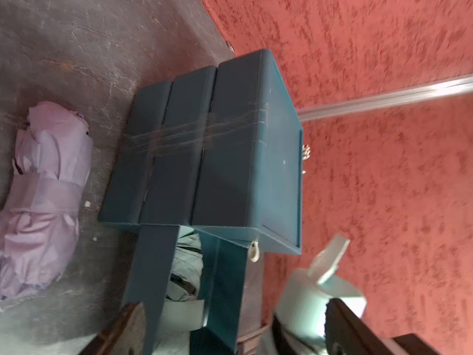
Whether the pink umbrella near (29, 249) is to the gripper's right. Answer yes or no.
No
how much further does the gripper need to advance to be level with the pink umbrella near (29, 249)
95 mm
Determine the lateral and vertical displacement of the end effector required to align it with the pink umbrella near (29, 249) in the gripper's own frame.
Left by 171 mm, then down by 59 mm
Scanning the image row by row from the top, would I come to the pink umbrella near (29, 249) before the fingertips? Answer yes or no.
Yes
